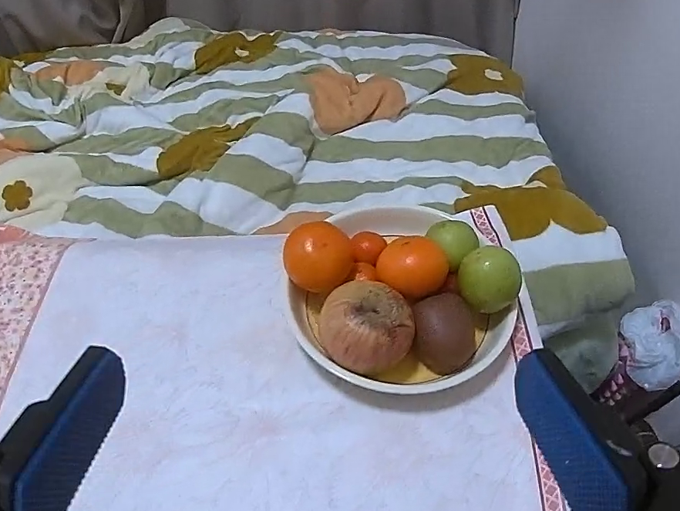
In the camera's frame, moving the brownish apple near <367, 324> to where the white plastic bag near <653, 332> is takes 54.1 centimeters right, 11.8 centimeters down and 32.1 centimeters forward.
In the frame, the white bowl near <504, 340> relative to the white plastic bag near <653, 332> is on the left.
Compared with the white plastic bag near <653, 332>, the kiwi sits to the left in the photo.
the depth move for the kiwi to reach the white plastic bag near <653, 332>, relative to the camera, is farther
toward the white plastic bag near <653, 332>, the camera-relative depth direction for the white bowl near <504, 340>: farther
